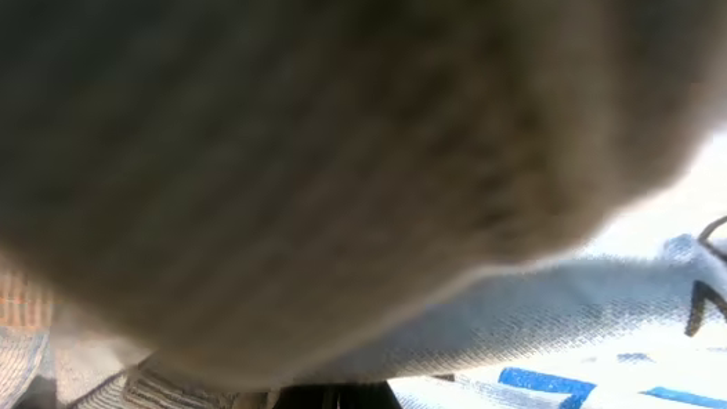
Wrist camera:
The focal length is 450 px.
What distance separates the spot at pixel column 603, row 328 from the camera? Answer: The camera sees the spot at pixel column 603, row 328 at a depth of 92 mm.
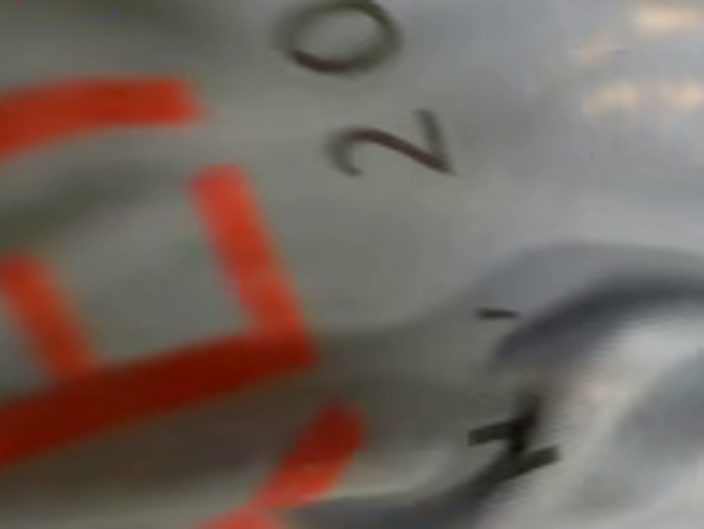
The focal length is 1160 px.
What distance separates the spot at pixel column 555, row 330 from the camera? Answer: The camera sees the spot at pixel column 555, row 330 at a depth of 169 mm.
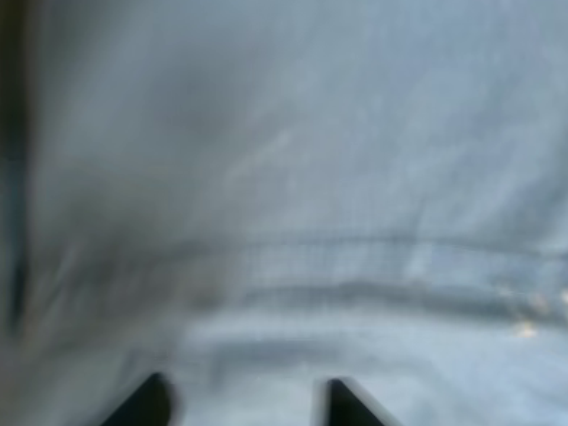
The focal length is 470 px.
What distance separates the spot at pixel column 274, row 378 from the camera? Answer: The camera sees the spot at pixel column 274, row 378 at a depth of 172 mm.
